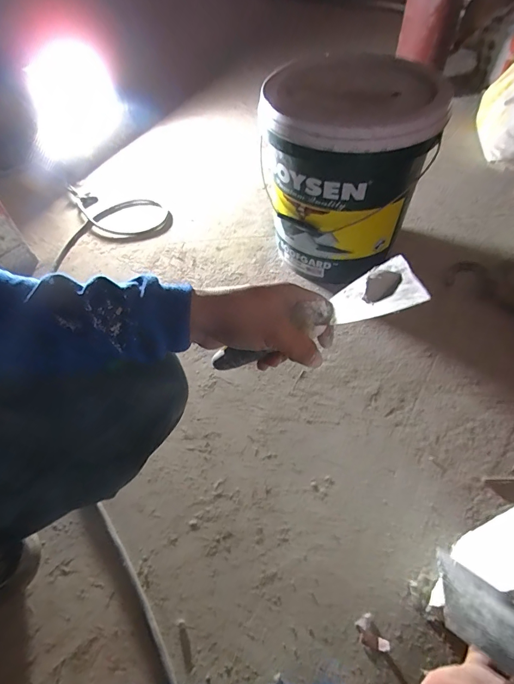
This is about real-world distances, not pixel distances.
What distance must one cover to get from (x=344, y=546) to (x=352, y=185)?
54.4 centimetres

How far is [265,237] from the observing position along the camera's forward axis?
3.160 feet

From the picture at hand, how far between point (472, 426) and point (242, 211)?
2.443 feet

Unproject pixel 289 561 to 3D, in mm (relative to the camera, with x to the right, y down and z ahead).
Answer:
(43, 293, 517)

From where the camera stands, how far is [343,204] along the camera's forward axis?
2.177 ft

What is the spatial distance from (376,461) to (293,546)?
176 millimetres

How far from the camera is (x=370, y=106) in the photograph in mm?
659

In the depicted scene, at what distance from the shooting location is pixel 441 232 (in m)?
1.00

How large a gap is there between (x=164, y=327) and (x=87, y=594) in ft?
1.40

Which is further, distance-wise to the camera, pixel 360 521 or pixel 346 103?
pixel 346 103

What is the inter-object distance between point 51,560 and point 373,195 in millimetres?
738

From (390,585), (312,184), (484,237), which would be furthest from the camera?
(484,237)

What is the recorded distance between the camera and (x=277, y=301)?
1.071ft

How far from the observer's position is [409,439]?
61.3cm

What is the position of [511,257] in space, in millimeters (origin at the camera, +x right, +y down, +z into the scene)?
(562, -186, 858)

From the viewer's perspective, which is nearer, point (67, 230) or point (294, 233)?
point (294, 233)

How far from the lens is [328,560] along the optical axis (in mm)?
515

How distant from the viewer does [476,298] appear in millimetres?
764

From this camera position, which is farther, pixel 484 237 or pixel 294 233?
pixel 484 237

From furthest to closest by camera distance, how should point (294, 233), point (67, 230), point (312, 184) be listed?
point (67, 230), point (294, 233), point (312, 184)

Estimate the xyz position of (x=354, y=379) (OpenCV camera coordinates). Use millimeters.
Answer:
(171, 66, 684)

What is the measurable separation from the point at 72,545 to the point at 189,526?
16.5 centimetres

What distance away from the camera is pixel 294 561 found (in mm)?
517
